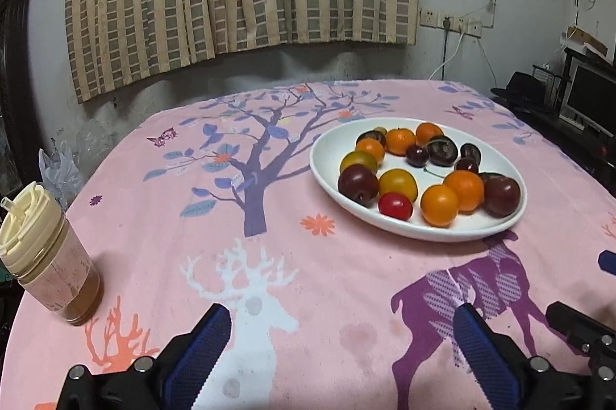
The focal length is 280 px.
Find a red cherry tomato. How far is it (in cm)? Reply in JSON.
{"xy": [393, 204], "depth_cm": 23.3}
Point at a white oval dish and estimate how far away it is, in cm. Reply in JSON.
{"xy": [336, 143], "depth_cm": 34.3}
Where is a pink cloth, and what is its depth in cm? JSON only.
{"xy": [341, 385], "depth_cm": 15.5}
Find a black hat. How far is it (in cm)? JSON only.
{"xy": [524, 91], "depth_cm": 93.3}
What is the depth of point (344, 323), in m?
0.19
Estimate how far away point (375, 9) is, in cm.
72.4
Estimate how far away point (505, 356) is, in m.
0.07
